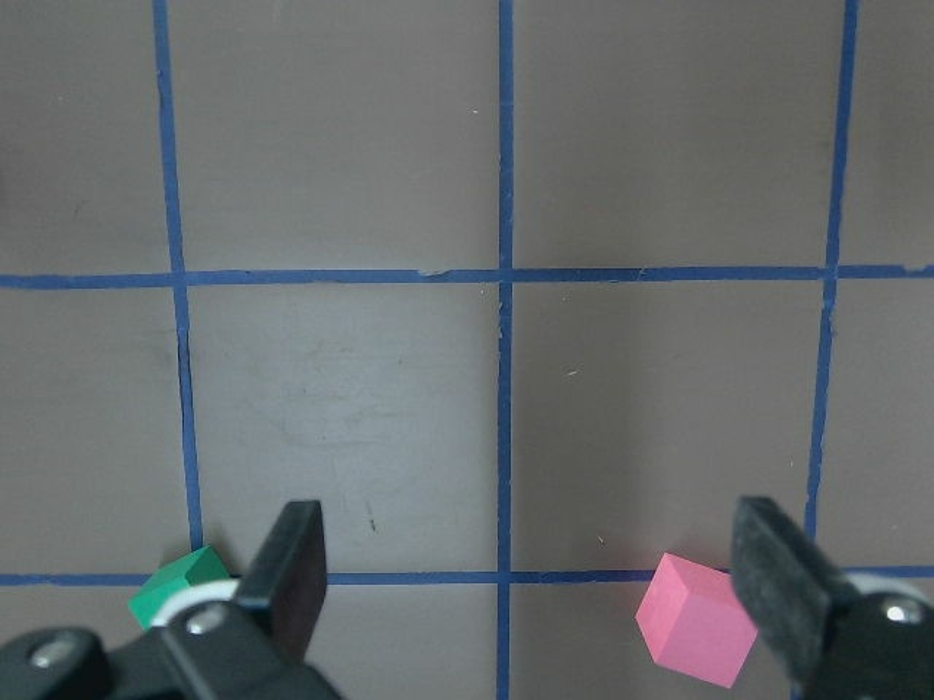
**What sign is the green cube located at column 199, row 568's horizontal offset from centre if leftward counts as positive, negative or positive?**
positive

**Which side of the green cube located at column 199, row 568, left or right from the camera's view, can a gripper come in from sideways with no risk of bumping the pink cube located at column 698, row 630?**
left

